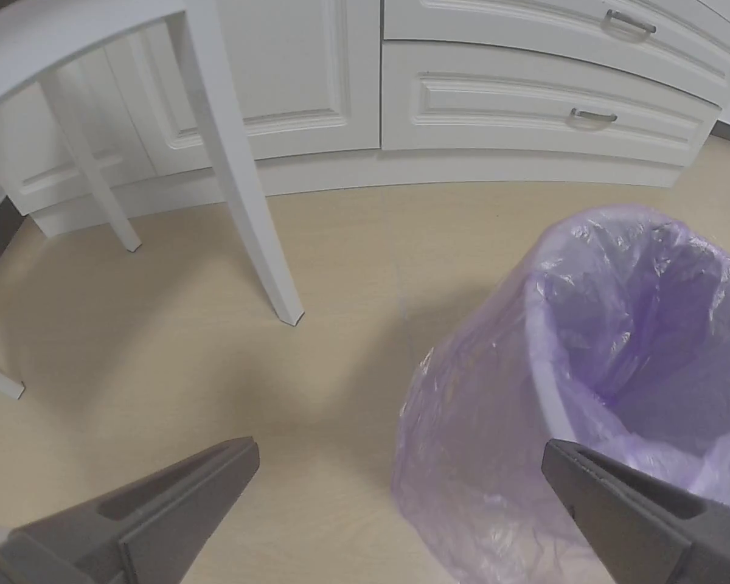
From the viewpoint of this photo, the spot at (306, 135) is 0.478 meters away.
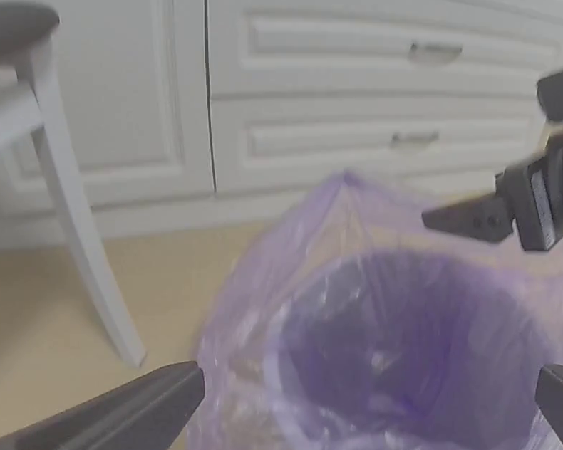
From the viewpoint of this photo, the spot at (370, 21) is 0.532 meters away.
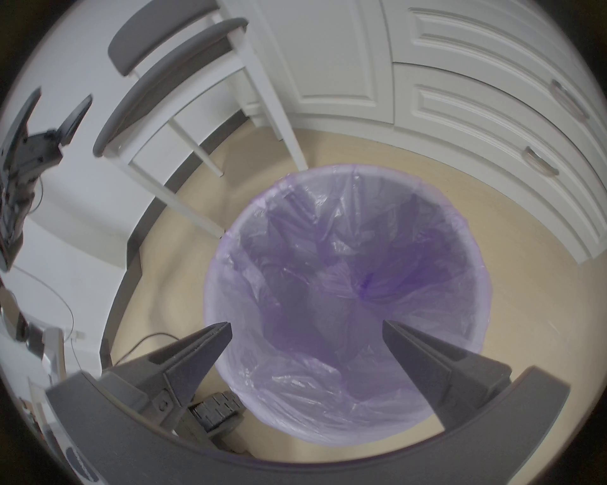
From the viewpoint of this photo, the spot at (304, 194) is 0.164 meters away.
